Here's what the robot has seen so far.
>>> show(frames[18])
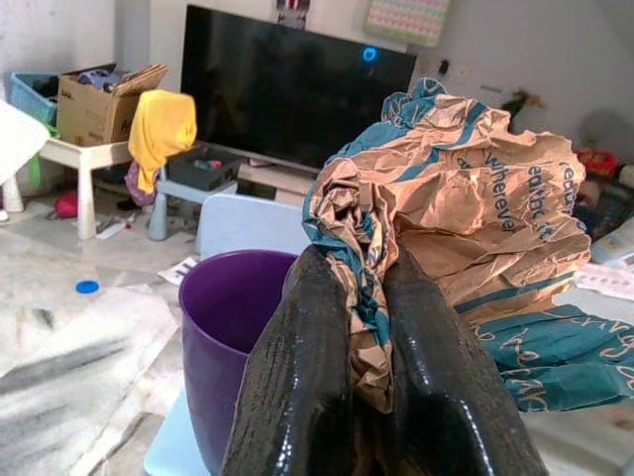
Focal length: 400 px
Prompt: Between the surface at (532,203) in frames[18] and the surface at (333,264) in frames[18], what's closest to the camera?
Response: The surface at (333,264) in frames[18] is nearer the lens.

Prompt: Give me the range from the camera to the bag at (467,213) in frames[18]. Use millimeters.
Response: About 111 millimeters.

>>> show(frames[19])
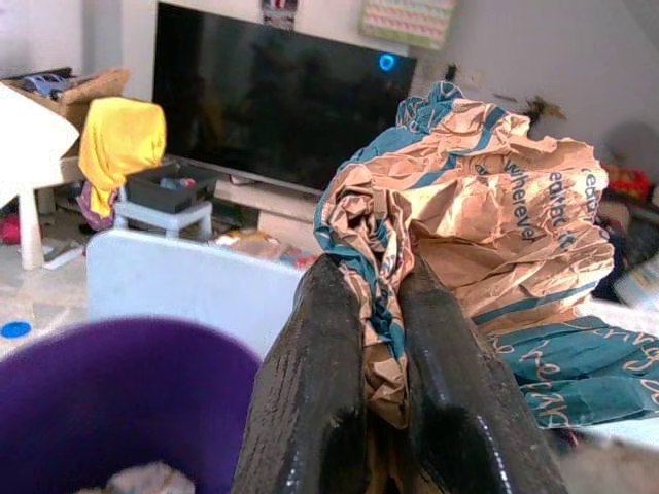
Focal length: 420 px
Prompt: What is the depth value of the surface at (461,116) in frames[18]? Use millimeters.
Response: Somewhere near 121 millimeters.

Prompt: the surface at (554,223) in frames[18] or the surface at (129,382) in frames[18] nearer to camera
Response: The closer one is the surface at (554,223) in frames[18].

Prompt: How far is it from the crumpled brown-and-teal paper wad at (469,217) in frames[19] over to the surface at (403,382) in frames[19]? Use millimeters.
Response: About 56 millimeters, straight-line.

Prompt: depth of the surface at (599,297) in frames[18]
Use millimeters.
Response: Depth: 1154 millimeters.

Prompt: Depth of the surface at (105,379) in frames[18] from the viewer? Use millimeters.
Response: The surface at (105,379) in frames[18] sits about 1138 millimeters away.

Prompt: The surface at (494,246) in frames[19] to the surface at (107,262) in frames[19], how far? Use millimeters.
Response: Roughly 628 millimeters.

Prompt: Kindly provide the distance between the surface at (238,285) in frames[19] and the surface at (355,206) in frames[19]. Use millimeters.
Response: approx 548 millimeters

